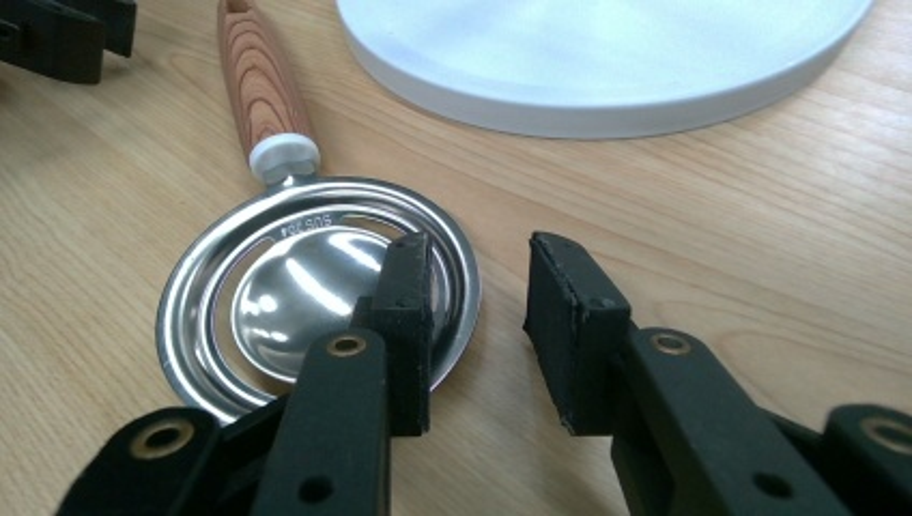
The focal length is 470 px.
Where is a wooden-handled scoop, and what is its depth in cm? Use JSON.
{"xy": [269, 115], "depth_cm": 13.7}
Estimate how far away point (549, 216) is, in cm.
13.1
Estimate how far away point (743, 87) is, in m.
0.136
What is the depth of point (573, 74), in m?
0.149
